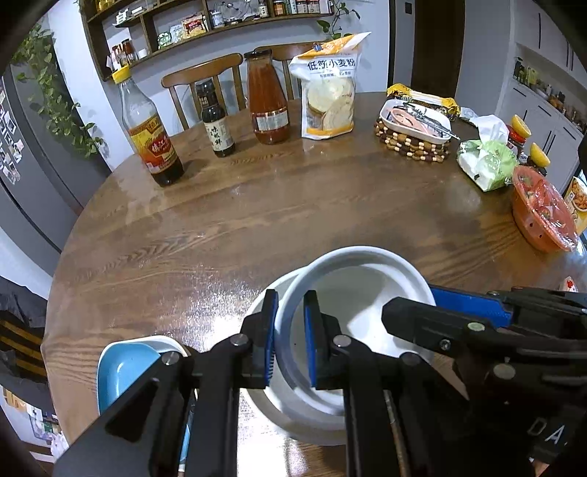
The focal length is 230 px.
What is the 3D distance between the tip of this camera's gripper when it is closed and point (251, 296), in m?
0.116

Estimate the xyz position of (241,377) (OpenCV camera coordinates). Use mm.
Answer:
(-19, 48, 67)

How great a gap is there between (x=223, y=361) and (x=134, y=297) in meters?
0.264

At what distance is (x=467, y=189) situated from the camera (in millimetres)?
297

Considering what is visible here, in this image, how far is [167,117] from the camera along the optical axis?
109.6 cm

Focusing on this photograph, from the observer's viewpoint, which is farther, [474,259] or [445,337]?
[474,259]

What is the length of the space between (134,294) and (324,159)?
362 millimetres

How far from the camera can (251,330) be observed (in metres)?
0.088

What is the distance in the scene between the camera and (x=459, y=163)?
1.036ft

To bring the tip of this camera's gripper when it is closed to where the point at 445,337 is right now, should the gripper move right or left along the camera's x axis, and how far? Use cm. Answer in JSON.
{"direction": "right", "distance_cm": 5.5}

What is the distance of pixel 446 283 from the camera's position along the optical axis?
0.213 m

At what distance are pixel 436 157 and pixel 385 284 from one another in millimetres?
350

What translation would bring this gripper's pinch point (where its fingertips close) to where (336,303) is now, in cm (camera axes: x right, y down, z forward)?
(2.6, 0.5, 0.3)

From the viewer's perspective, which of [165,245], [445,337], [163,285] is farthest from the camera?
[165,245]

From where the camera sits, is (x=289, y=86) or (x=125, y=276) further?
(x=289, y=86)

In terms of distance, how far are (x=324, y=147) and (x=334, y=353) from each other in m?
0.378

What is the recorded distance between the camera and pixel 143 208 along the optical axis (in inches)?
13.68

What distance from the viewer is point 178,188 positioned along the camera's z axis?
0.364 metres

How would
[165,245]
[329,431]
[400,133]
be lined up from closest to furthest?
[329,431] → [165,245] → [400,133]

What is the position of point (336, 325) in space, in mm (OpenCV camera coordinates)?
(18, 37, 91)

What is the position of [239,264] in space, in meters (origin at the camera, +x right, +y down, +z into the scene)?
(-0.066, 0.029, 0.259)

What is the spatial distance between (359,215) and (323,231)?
0.177 ft

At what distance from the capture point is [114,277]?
10.41 inches

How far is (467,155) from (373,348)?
1.250 feet

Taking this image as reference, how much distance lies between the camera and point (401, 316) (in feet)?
0.282

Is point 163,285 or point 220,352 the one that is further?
point 163,285

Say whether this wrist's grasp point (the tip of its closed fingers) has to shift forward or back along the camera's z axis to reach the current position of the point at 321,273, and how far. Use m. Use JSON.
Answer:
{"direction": "back", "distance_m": 0.020}
